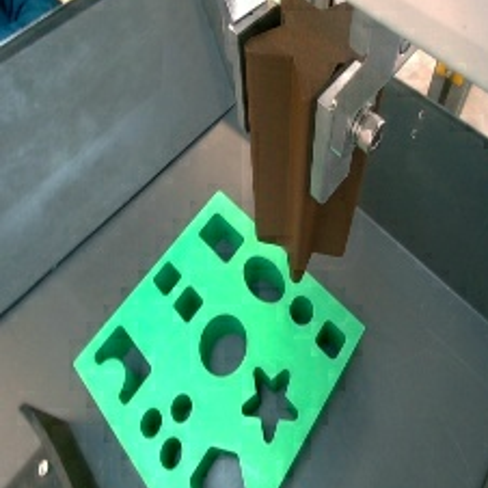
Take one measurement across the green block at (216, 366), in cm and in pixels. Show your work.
Actual span ≈ 23.2 cm
Endpoints: (130, 294), (303, 440)
Span in pixels = √((303 − 130)² + (440 − 294)²) = 226 px
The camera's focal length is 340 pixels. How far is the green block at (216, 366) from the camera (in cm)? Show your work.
Depth = focal length × actual span ÷ span in pixels = 340 × 23.2 ÷ 226 = 34.9 cm
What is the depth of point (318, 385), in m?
0.35
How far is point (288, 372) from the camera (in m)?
0.36
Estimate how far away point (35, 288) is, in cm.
46.7
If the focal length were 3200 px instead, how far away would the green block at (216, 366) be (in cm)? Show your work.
Depth = focal length × actual span ÷ span in pixels = 3200 × 23.2 ÷ 226 = 328.5 cm
